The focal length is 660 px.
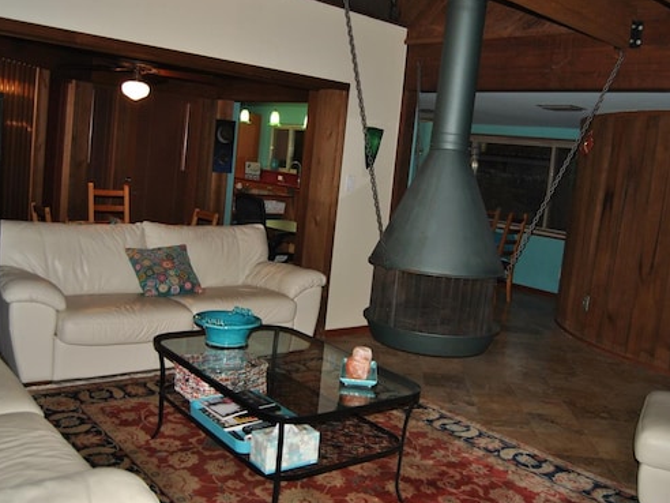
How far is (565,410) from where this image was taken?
3.96m

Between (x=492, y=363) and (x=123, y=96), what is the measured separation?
5060 mm

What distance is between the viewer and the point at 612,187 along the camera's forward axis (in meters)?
5.38

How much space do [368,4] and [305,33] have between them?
64cm

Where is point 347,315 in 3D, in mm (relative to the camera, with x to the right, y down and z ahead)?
(106, 519, 5337)

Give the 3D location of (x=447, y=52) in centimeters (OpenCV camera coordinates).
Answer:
(56, -100, 326)

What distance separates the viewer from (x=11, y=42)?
4.79 meters

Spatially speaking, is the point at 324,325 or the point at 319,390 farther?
the point at 324,325

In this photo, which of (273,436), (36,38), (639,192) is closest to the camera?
(273,436)

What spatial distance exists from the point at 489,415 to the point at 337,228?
6.38 ft

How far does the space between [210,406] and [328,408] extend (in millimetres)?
598

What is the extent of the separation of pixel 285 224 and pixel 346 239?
2.79 metres

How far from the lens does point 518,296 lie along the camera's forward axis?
302 inches

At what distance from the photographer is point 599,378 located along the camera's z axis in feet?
15.4

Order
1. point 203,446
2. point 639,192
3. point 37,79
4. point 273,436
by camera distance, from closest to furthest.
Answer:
point 273,436
point 203,446
point 639,192
point 37,79

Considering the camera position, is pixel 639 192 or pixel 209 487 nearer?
pixel 209 487

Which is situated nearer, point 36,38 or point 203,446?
point 203,446

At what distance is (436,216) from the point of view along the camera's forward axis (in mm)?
3275

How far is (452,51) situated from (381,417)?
6.41ft

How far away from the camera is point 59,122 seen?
7.13m

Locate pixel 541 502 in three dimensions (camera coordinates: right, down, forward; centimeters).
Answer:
(88, 106, 278)

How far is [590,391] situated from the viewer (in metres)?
4.37

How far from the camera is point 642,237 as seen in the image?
5.11m
